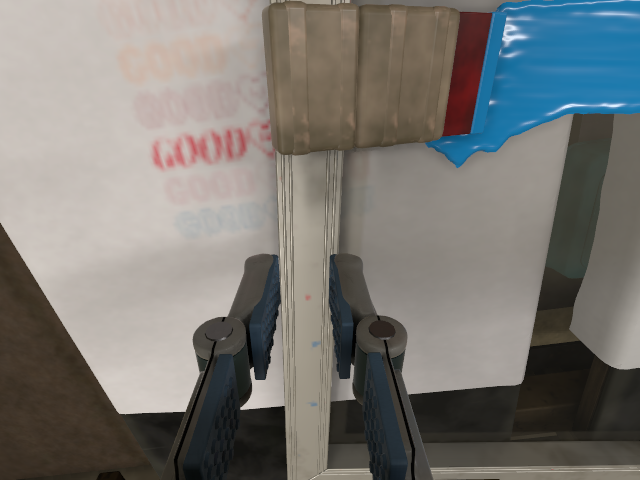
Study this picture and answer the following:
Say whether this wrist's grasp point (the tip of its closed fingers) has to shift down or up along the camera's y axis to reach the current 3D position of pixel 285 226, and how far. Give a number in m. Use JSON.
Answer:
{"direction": "up", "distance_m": 0.031}

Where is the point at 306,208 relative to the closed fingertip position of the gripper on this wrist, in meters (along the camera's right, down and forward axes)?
(-0.001, -0.041, 0.058)

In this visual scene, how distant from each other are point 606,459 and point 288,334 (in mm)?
333

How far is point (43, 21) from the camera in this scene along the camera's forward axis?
0.170 m

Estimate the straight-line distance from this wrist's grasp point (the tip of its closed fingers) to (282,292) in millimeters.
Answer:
86

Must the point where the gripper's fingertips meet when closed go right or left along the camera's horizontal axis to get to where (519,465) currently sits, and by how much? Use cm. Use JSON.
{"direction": "right", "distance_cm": 18.9}

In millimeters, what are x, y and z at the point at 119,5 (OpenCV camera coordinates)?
(-98, -115, 168)

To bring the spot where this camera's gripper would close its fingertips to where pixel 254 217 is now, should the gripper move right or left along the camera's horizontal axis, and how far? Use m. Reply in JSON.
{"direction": "left", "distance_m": 0.036}

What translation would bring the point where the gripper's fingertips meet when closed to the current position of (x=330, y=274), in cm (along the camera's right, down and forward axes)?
(1.1, -0.9, 0.3)

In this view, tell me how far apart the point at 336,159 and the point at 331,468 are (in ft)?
0.913

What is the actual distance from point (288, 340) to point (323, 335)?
0.080 feet

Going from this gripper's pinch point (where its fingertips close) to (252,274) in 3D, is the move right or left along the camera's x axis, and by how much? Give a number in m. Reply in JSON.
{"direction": "left", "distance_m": 0.019}

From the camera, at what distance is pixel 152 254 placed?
0.756 feet

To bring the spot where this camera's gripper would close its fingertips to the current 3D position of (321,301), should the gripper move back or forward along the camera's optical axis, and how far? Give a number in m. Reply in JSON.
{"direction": "forward", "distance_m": 0.088}

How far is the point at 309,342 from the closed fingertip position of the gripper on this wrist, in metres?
0.114

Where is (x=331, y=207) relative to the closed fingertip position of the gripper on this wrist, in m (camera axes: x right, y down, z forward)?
(0.013, -0.042, 0.058)

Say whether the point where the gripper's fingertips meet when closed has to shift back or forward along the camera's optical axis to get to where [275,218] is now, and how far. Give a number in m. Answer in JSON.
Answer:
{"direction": "forward", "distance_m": 0.086}

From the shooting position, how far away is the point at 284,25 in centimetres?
12.9

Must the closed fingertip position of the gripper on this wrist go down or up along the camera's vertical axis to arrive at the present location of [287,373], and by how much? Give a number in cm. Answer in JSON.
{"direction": "down", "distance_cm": 7.5}

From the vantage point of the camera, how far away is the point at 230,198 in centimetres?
21.4
